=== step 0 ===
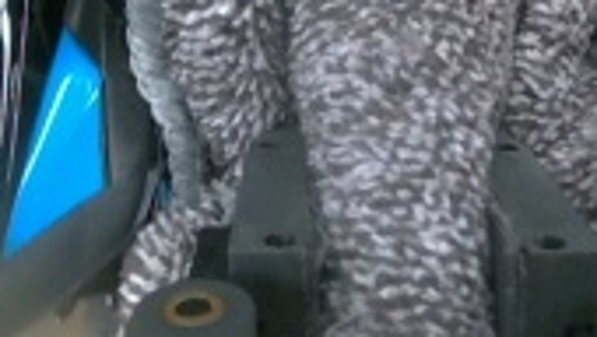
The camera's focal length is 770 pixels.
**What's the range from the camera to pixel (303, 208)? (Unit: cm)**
7.0 centimetres

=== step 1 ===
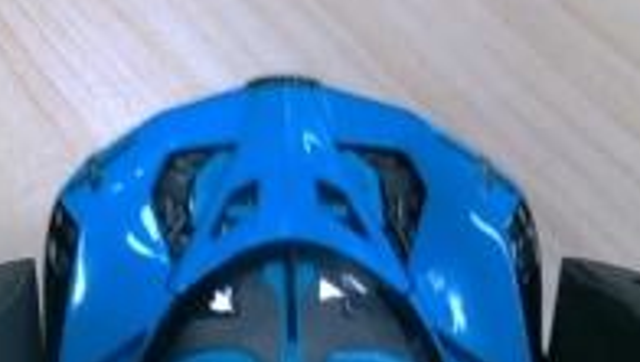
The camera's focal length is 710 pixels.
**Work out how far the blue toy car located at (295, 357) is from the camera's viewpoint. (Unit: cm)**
7.5 centimetres

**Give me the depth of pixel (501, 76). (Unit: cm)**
13.6 centimetres

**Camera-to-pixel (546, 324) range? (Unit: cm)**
10.1 centimetres

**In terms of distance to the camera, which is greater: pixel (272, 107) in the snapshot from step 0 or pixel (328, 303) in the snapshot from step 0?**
pixel (272, 107) in the snapshot from step 0

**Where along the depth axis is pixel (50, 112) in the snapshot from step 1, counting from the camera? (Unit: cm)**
12.7 centimetres

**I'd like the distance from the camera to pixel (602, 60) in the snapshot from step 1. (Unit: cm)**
13.9 centimetres

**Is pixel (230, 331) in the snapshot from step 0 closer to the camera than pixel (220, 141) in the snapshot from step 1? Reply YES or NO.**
YES

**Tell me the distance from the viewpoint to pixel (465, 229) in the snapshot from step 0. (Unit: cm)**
7.1 centimetres

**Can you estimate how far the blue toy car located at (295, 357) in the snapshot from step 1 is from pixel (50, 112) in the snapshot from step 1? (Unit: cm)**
7.7 centimetres

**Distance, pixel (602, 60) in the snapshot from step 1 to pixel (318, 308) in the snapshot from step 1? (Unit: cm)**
8.7 centimetres

